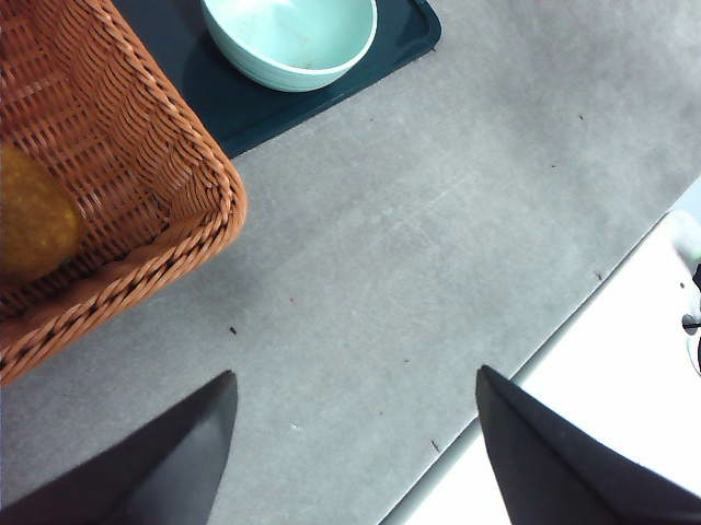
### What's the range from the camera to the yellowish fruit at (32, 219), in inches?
about 9.3 inches

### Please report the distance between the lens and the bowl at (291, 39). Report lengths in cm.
about 38.4 centimetres

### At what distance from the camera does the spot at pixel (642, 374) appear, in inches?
about 16.8 inches

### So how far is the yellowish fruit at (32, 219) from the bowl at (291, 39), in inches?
about 9.2 inches

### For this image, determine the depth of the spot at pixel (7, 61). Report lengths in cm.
about 29.5 centimetres

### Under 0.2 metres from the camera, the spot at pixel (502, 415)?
yes

